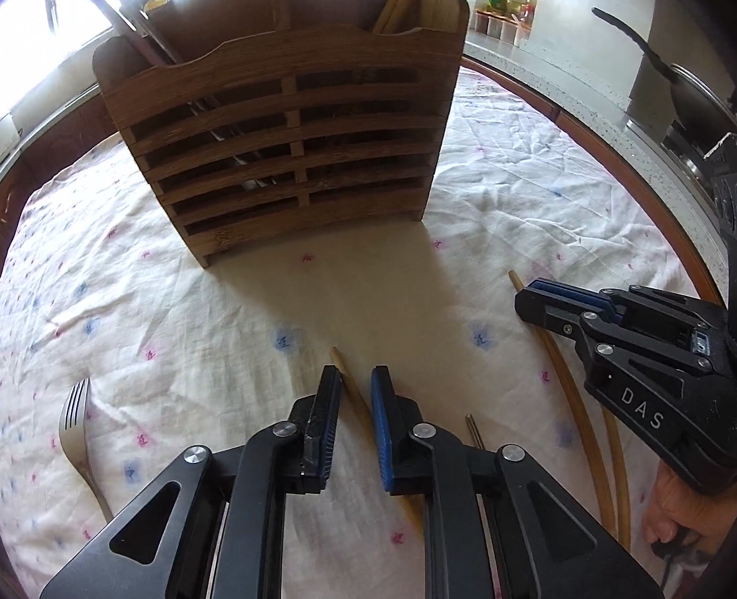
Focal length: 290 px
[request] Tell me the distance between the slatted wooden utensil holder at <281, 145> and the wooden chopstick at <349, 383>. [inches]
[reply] 4.2 inches
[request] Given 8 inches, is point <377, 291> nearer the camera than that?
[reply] yes
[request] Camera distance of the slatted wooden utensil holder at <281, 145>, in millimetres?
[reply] 110 millimetres
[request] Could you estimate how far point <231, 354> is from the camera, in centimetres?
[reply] 12.7 centimetres
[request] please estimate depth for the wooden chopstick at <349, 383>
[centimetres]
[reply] 12.4 centimetres
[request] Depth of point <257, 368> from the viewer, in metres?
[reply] 0.125 metres
